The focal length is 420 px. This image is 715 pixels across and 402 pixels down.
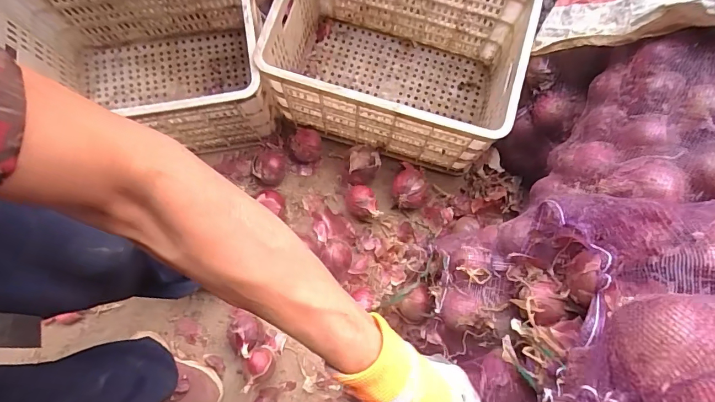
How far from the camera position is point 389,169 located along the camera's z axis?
1.081 meters

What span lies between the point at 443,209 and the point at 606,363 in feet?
2.228

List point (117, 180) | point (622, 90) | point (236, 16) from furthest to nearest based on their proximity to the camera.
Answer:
1. point (236, 16)
2. point (622, 90)
3. point (117, 180)

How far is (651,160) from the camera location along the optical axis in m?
0.620

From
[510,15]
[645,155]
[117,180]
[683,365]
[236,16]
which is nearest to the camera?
[117,180]

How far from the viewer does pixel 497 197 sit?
3.298ft

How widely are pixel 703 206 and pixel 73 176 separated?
69.7 cm

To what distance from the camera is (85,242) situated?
55.8cm

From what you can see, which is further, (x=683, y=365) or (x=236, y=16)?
(x=236, y=16)

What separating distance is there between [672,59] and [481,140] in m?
0.324

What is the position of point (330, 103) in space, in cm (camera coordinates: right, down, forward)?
(-5.6, -20.4, 87.2)

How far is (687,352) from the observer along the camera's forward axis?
0.294 meters

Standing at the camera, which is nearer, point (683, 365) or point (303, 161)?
point (683, 365)

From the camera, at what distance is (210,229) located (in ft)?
0.776

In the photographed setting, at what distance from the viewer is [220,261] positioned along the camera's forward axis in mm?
240

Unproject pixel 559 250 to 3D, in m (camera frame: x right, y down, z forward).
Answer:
(0.323, 0.079, 0.661)

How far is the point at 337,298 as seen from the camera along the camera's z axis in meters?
0.264

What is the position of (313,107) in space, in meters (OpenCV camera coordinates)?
(-0.097, -0.208, 0.927)

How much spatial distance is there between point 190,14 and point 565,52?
2.876 ft

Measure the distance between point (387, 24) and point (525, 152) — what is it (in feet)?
1.644

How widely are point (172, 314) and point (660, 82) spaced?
107.1 cm

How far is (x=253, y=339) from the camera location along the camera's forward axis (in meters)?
0.915

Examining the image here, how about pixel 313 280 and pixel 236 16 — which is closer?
pixel 313 280
